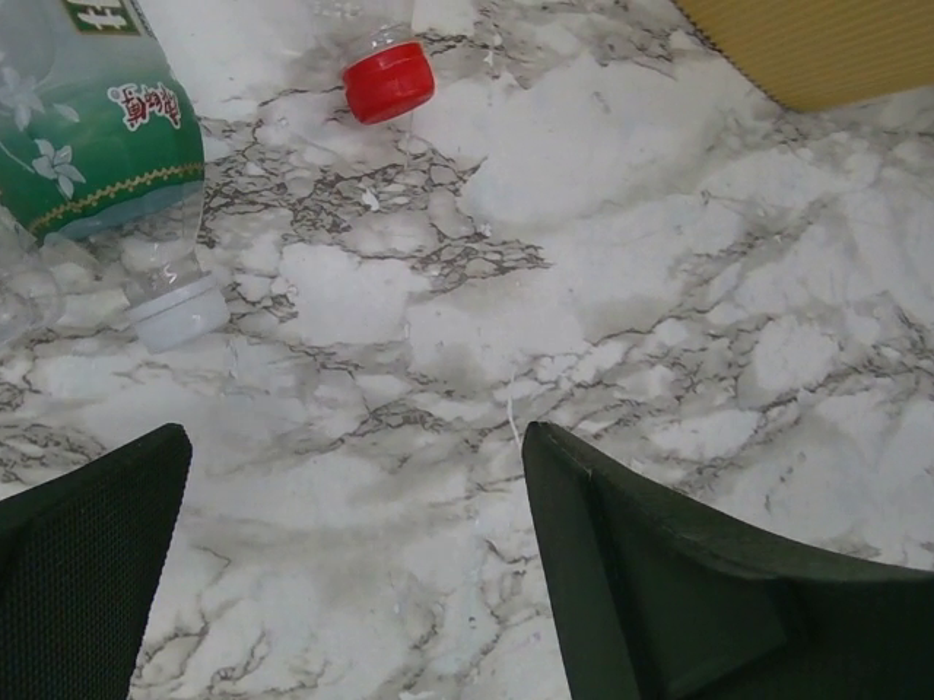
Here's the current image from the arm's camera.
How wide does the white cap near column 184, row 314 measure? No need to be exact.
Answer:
Around 16 mm across.
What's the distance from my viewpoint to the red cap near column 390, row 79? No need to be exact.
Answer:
That's 218 mm.
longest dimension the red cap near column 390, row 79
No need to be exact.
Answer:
Estimated 31 mm.
